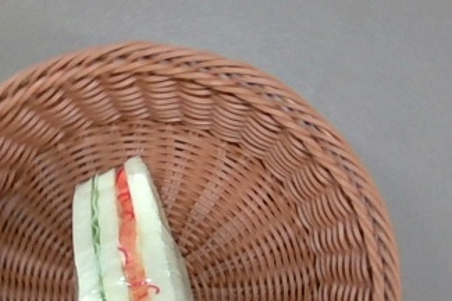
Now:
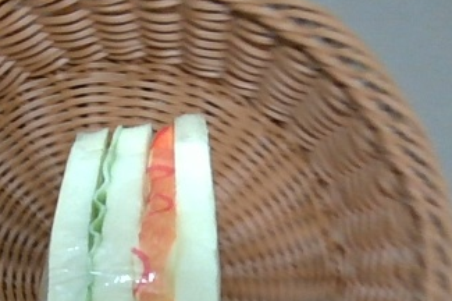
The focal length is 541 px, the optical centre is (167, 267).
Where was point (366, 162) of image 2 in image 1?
[304, 164]
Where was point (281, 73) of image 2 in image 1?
[225, 111]
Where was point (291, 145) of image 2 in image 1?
[248, 158]
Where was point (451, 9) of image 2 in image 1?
[355, 21]
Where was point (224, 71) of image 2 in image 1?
[183, 116]
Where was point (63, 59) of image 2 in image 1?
[60, 133]
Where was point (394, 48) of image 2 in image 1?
[316, 62]
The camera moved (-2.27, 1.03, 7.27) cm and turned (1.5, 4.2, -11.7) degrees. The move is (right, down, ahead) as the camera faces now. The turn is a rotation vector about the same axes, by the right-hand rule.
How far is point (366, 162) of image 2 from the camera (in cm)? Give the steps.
In image 1: (304, 164)
Lens distortion: small
Corrected for the turn = (304, 164) rotated by (-1.5, -4.2, 11.7) degrees = (278, 205)
Disparity in x = 278 - 366 = -88 px
Pixels from centre = 278 - 167 = 111 px
Depth = (focal length * move right - pixels from centre * move ahead) / disparity = (541 * (-2.27) - 111 * 7.27) / (-88) = (-1228.07 - 806.97) / (-88) = -2035.04 / (-88) = 23.1 cm
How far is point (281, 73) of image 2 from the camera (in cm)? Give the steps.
In image 1: (225, 111)
Lens distortion: small
Corrected for the turn = (225, 111) rotated by (-1.5, -4.2, 11.7) degrees = (214, 138)
Disparity in x = 214 - 281 = -67 px
Pixels from centre = 214 - 167 = 47 px
Depth = (focal length * move right - pixels from centre * move ahead) / disparity = (541 * (-2.27) - 47 * 7.27) / (-67) = (-1228.07 - 341.69) / (-67) = -1569.76 / (-67) = 23.4 cm
